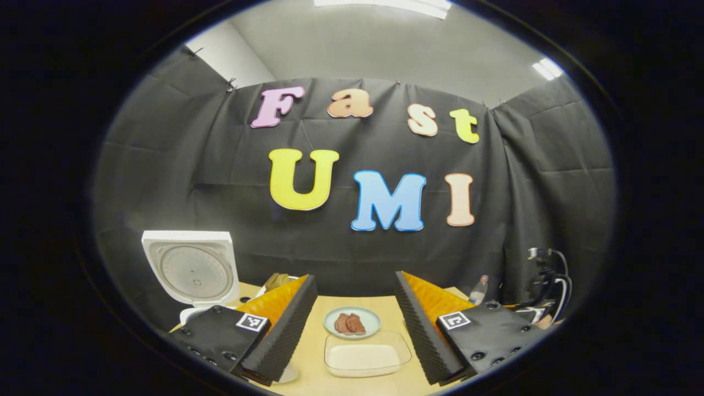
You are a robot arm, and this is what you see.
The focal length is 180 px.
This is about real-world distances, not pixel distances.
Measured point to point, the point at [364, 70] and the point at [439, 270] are 2431 millimetres apart.
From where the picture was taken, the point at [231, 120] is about 803 millimetres away.
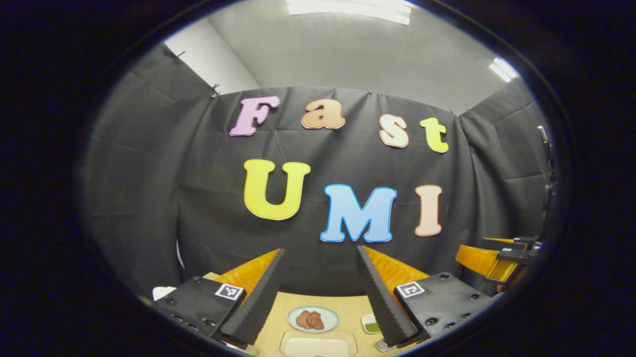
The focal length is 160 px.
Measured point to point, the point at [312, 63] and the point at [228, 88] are 1263 millimetres apart.
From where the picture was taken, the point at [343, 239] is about 719 millimetres away.
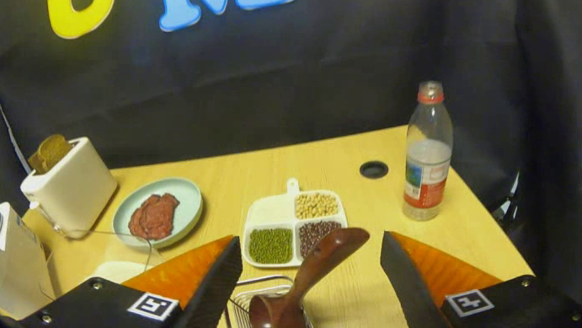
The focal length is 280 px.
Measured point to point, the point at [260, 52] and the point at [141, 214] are 463 millimetres apart.
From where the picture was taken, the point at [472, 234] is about 318 millimetres away.
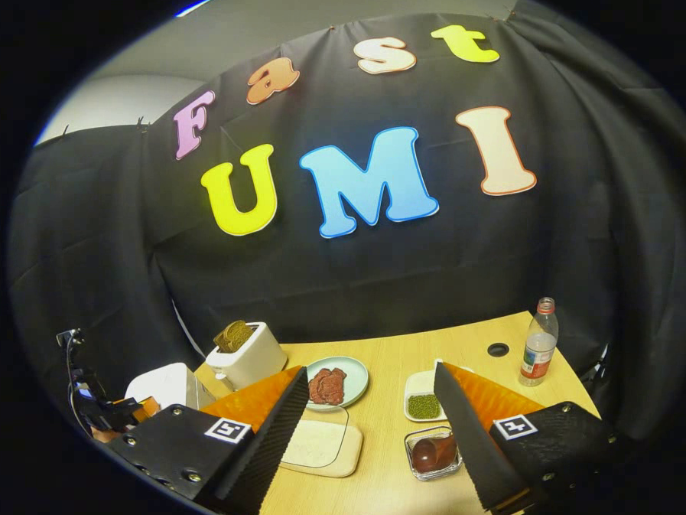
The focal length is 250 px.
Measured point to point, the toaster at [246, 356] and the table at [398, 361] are 383 millimetres apart.
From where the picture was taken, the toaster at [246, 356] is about 525 millimetres away.
